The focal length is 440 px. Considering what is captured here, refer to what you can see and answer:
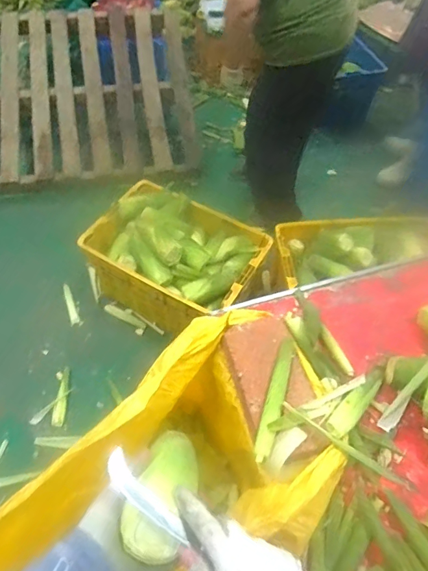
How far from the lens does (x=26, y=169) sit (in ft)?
6.49

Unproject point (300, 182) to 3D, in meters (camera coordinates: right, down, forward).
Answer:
(0.431, -0.511, 2.177)

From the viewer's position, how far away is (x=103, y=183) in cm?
202.2

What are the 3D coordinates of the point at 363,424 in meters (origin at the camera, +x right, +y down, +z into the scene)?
(0.241, 0.224, 0.706)

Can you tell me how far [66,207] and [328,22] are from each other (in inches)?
52.28

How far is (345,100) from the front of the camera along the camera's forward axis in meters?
2.28

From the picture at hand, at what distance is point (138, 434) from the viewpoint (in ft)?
2.25

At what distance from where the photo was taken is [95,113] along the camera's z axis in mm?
2068

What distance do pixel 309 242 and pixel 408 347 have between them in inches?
32.18

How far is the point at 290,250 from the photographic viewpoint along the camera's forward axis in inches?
60.95

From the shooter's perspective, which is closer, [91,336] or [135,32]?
[91,336]

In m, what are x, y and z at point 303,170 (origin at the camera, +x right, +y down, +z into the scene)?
(0.443, -0.572, 2.174)

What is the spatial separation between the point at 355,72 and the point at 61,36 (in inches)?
57.72

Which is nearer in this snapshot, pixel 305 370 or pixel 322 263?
pixel 305 370

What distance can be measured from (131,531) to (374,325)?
582 mm

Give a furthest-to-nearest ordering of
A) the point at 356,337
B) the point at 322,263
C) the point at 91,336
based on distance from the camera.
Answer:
1. the point at 91,336
2. the point at 322,263
3. the point at 356,337

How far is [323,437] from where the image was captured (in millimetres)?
643

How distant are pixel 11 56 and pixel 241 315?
204.5cm

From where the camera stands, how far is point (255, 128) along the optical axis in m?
1.74

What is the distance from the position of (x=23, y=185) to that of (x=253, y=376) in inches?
66.64

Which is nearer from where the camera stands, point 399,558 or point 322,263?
point 399,558

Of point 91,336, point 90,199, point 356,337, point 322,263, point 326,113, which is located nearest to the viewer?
point 356,337

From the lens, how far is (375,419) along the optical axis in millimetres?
714
